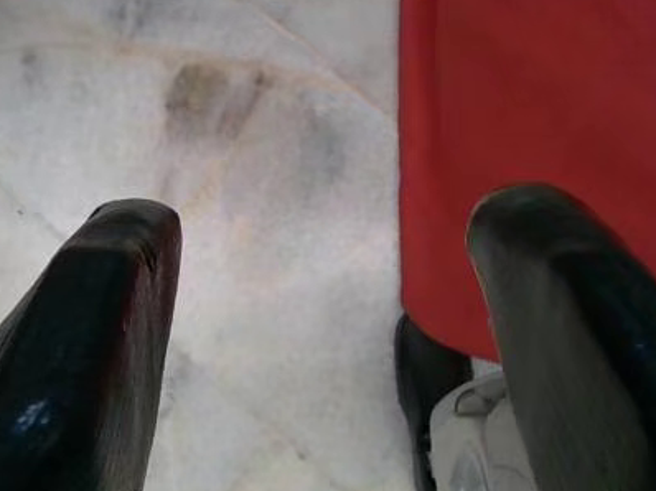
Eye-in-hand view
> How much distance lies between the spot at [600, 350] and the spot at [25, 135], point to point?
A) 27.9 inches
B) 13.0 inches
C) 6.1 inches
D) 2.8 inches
A
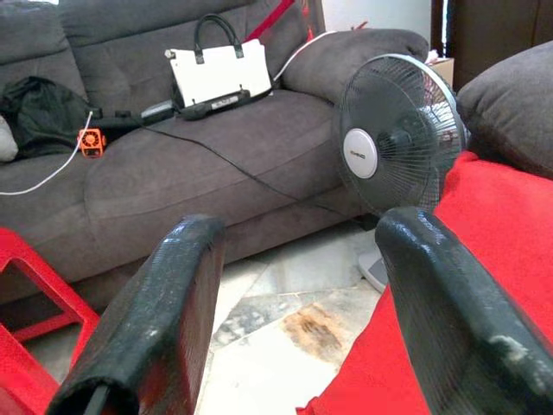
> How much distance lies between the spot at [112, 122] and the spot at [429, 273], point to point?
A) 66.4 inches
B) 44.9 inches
B
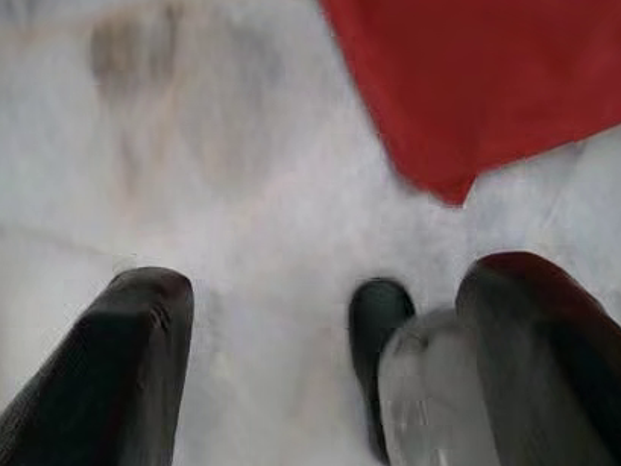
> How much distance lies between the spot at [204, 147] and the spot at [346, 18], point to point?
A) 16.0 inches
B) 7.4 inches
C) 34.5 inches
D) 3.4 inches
B
